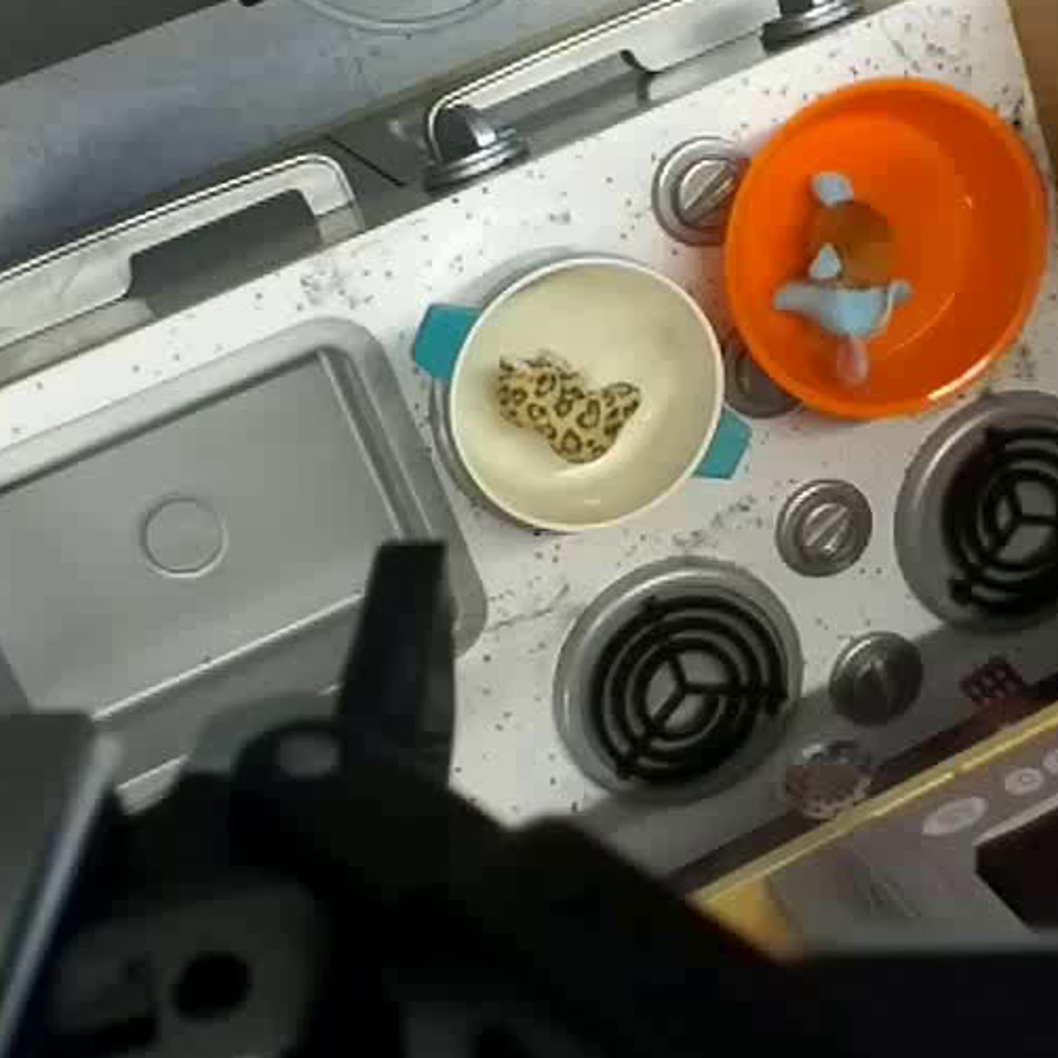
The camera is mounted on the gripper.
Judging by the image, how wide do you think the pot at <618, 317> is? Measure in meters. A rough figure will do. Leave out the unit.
0.13
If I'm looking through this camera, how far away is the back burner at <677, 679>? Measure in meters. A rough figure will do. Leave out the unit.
0.82
